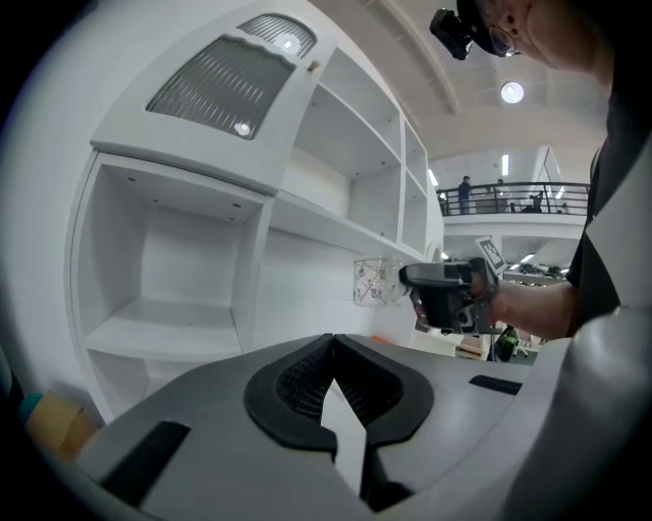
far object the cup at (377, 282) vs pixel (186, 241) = Pixel (186, 241)
